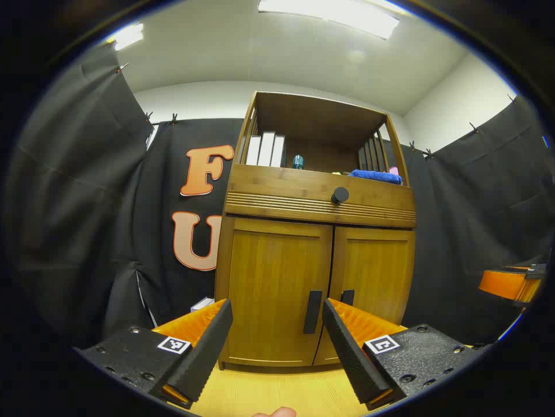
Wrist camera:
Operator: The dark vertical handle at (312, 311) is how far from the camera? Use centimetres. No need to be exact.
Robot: The depth is 37 centimetres.
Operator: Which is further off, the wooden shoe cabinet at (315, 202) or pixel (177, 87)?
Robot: Pixel (177, 87) sits farther back.
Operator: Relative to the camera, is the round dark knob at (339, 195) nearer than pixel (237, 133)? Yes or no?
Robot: Yes
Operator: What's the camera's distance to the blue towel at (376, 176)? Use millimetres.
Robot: Close to 523 millimetres.
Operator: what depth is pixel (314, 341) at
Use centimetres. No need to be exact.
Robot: It's 37 centimetres away.
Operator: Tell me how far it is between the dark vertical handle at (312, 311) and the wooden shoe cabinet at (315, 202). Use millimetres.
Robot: ~304 millimetres
